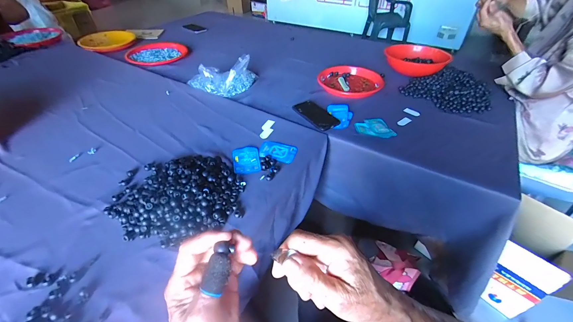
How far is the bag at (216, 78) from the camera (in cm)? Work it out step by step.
Edge pixels: (191, 86), (254, 72)
True size across the view: about 23.3 cm
Apparent size = sqrt((254 - 191)^2 + (86 - 72)^2) = 65 px
Focal length: about 260 px
Distance = focal length * true size / apparent size = 260 * 23.3 / 65 = 93.2 cm
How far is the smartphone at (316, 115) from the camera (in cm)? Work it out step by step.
Edge pixels: (299, 103), (333, 127)
True size across the view: about 13.1 cm
Apparent size = sqrt((333 - 299)^2 + (127 - 103)^2) = 42 px
Distance = focal length * true size / apparent size = 260 * 13.1 / 42 = 81.1 cm
